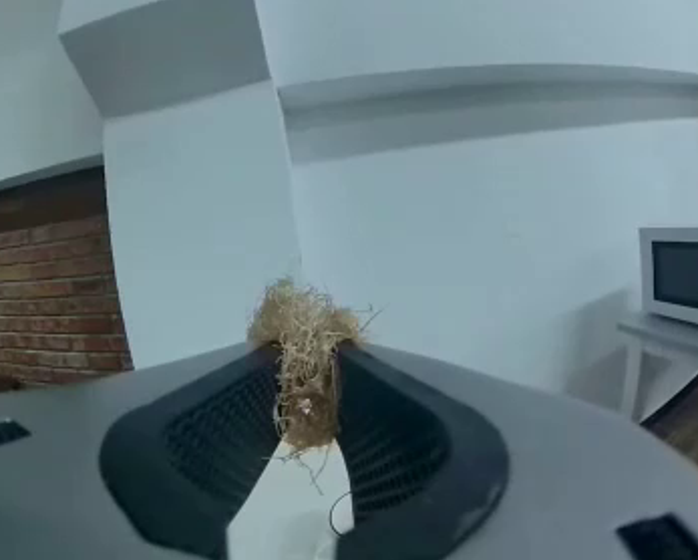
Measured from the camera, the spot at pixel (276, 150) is 526 mm away.
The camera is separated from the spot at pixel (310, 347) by 111 mm.
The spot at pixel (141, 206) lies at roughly 522 mm from the camera.
